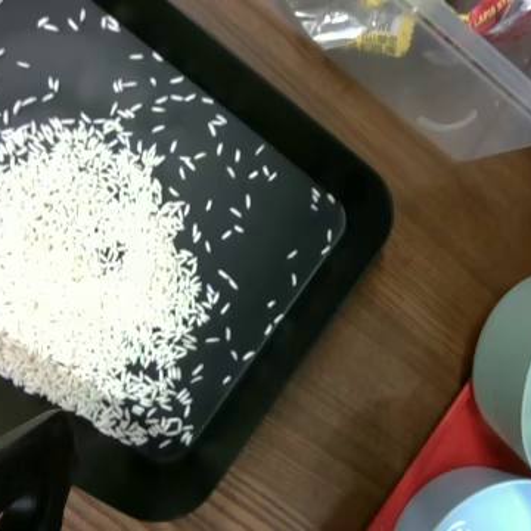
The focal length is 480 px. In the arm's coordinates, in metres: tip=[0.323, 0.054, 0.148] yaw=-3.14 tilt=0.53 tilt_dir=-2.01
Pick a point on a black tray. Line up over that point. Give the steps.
Black tray: pixel (154, 487)
Going straight down, the gripper lands at: (233, 336)
Error right in the image ≈ -0.037 m
Error up in the image ≈ -0.068 m
Image right, in the arm's axes = (cos(yaw), sin(yaw)) = (cos(-3.14), sin(-3.14)) = (-1.000, -0.002)
Image up, in the arm's axes = (-sin(yaw), cos(yaw)) = (0.002, -1.000)
Move = error right × image right + error up × image up = -0.037 × (-1.000, -0.002) + (-0.068) × (0.002, -1.000) = (0.037, 0.068) m
New position = tip + move = (0.323, 0.054) + (0.037, 0.068) = (0.360, 0.122) m
Distance to move = √(0.037² + 0.068²) = 0.077 m
Lined up already (within 0.02 m)? 0.077 ≥ 0.02, so no
